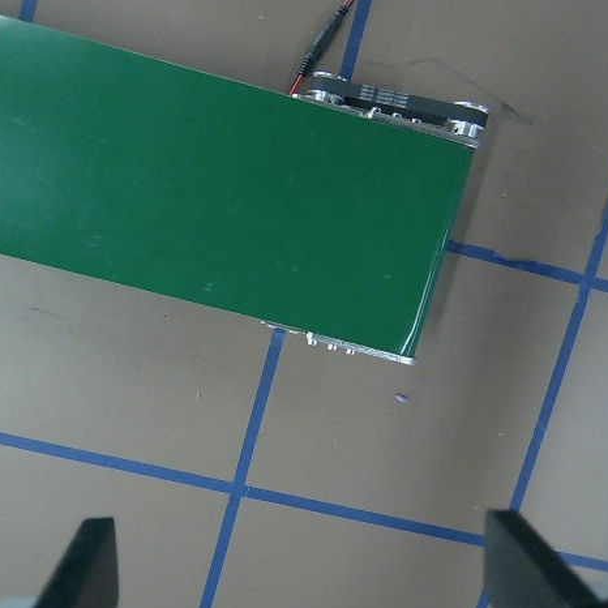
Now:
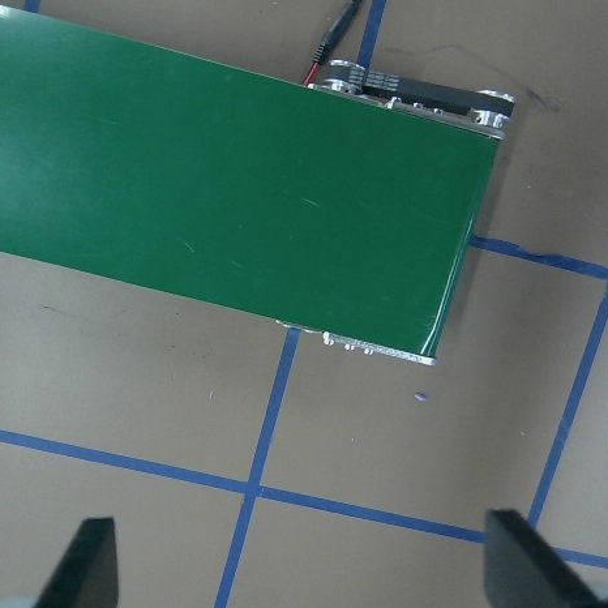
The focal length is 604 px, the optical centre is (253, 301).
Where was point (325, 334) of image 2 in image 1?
[308, 334]
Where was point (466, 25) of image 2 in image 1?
[443, 41]
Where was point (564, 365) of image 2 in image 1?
[539, 368]
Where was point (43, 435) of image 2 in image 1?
[32, 435]
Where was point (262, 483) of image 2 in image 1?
[248, 483]
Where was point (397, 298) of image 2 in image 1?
[377, 299]
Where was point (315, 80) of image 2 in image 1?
[299, 90]
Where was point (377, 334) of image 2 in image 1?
[359, 334]
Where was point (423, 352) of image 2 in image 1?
[403, 353]
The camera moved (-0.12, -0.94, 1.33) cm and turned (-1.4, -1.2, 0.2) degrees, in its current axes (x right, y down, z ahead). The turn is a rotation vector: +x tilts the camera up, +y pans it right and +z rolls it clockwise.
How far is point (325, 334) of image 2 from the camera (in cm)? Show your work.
In image 1: (308, 334)
Lens distortion: small
Corrected for the turn = (308, 334) rotated by (1.4, 1.2, -0.2) degrees = (321, 319)
Disparity in y = 319 - 334 = -15 px
Pixels from centre = 319 - 301 = 18 px
Depth = (focal length · move down - pixels from centre · move ahead) / disparity = (604 · (-0.94) - 18 · 1.33) / (-15) = (-567.76 - 23.94) / (-15) = -591.7 / (-15) = 39.4 cm
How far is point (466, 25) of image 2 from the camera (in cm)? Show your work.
In image 1: (443, 41)
Lens distortion: small
Corrected for the turn = (443, 41) rotated by (1.4, 1.2, -0.2) degrees = (458, 21)
Disparity in x = 458 - 466 = -8 px, too small to triangulate
Depth by eye ≈ 44.3 cm
